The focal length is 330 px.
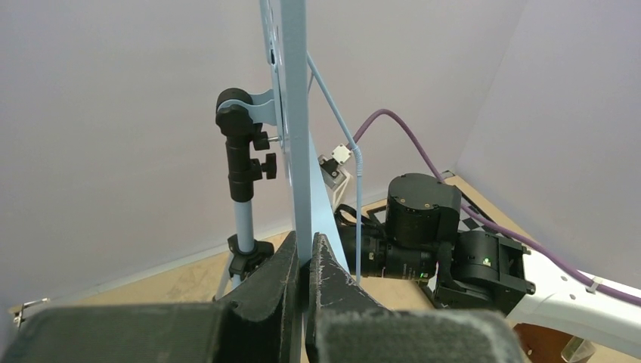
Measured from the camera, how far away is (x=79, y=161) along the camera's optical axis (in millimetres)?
523

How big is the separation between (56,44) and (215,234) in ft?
1.504

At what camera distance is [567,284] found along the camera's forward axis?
309 mm

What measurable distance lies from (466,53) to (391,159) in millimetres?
321

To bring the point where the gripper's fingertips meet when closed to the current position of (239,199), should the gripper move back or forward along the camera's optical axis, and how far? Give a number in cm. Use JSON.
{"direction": "forward", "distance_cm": 24.1}

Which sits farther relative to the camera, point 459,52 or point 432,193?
point 459,52

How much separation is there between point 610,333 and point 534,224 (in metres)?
0.657

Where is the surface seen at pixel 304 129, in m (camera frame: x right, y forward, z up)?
(-0.006, 0.086, 0.014)

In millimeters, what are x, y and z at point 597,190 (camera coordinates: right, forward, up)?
(624, 736, -15)

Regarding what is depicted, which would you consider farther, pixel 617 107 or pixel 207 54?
pixel 617 107

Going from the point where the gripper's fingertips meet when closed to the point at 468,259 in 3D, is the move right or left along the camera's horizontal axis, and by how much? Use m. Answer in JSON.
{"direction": "right", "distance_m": 0.152}

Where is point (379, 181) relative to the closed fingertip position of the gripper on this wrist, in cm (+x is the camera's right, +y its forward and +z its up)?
(16.2, 78.7, 3.1)

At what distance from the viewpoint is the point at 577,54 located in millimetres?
711

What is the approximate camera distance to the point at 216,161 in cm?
64.0

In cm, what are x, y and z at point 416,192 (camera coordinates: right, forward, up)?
(9.1, 32.3, -0.8)

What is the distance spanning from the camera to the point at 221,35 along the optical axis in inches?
19.93

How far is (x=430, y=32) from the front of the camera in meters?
0.694

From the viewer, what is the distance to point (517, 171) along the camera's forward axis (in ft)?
2.949

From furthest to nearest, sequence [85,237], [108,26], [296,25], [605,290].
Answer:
[85,237] → [108,26] → [605,290] → [296,25]

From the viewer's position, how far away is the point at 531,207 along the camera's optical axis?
88.7 cm

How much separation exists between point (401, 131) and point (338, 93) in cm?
24.7

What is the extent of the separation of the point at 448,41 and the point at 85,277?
934mm

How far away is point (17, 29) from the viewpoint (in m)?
0.396

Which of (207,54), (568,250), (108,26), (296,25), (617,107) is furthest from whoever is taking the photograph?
(568,250)

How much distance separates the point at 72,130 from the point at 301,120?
0.560 m

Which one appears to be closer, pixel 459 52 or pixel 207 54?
pixel 207 54

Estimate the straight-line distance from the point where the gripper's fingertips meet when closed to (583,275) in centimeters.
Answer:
31.6
